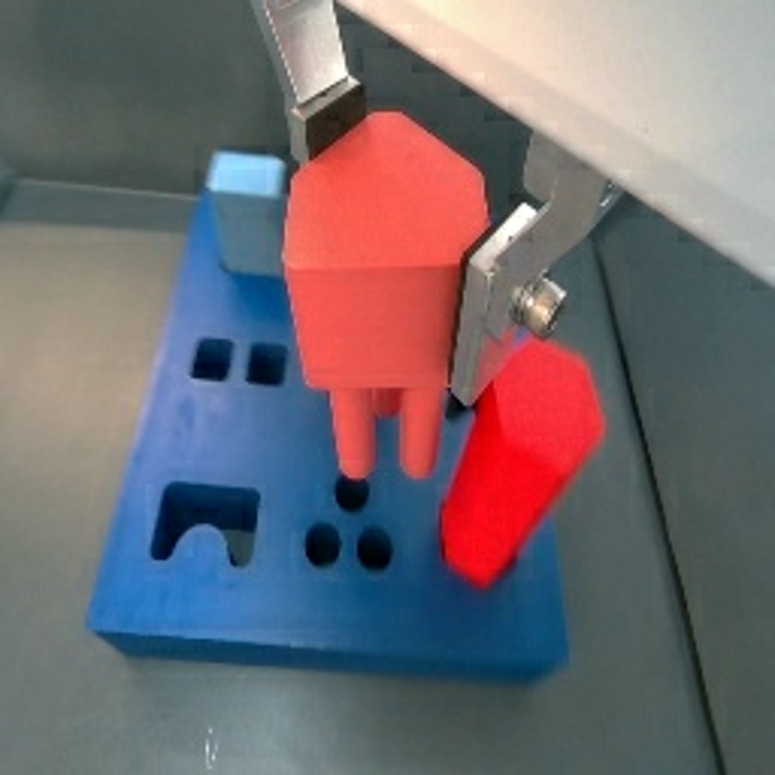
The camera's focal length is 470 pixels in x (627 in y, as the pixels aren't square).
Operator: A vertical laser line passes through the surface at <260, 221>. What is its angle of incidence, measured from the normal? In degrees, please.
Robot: 89
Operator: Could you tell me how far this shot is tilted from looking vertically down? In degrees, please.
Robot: 33
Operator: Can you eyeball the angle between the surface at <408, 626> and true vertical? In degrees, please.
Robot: 90
